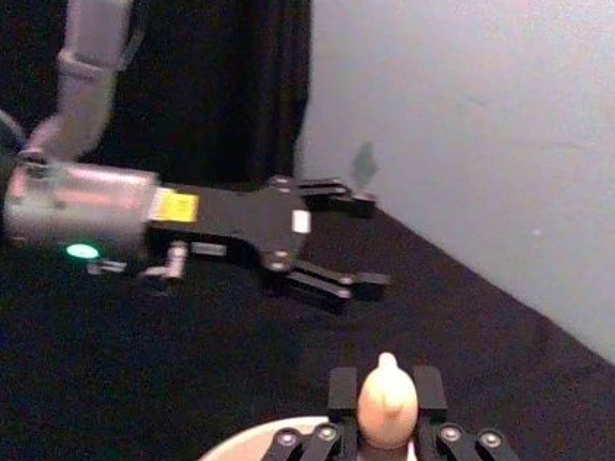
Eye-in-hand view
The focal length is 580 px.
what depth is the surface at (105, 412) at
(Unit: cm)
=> About 40.8 cm
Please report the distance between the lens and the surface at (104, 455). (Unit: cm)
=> About 37.3 cm
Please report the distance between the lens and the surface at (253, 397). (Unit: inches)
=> About 16.9 in
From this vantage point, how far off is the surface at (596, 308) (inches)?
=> About 19.5 in
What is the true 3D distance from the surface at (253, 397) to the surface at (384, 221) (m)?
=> About 0.383 m
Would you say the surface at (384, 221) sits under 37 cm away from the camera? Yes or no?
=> No
